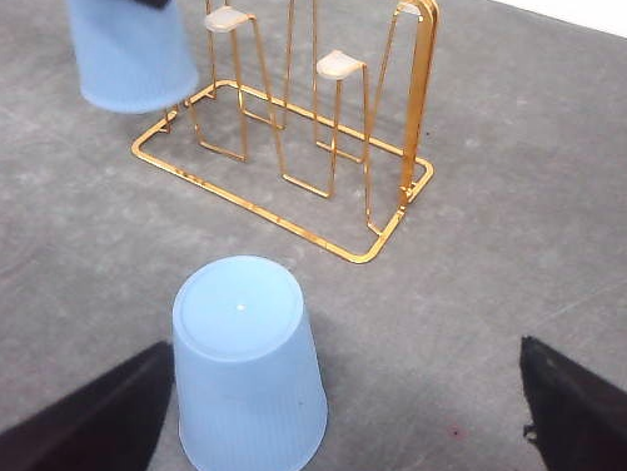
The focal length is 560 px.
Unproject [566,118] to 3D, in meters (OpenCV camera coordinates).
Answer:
(0.239, -0.111, 0.522)

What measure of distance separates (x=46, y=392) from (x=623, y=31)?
663mm

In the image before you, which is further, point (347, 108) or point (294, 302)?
point (347, 108)

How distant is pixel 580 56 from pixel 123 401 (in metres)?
0.631

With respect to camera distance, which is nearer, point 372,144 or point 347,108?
point 372,144

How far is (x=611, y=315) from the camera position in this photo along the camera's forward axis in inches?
14.82

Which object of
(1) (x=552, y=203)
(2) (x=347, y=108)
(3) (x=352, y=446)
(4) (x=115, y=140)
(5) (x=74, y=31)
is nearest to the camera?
(3) (x=352, y=446)

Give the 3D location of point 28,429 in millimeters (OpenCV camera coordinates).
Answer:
(-43, 29, 89)

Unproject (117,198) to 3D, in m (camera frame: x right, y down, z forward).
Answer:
(-0.151, -0.029, 0.446)

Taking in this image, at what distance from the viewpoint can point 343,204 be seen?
0.444m

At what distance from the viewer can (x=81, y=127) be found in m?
0.503

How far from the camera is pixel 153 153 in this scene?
1.584ft

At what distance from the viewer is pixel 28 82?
547mm

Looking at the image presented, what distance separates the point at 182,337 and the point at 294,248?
0.586ft

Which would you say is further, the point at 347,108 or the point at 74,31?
the point at 347,108

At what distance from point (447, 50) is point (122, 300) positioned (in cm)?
42.4

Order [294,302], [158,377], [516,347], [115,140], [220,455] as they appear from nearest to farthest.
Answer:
[158,377]
[294,302]
[220,455]
[516,347]
[115,140]

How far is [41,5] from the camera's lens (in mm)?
645

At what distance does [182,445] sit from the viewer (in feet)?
1.043

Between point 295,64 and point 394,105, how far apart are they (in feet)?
0.384

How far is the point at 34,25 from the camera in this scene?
0.615m

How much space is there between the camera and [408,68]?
1.896ft

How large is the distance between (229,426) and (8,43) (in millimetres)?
510
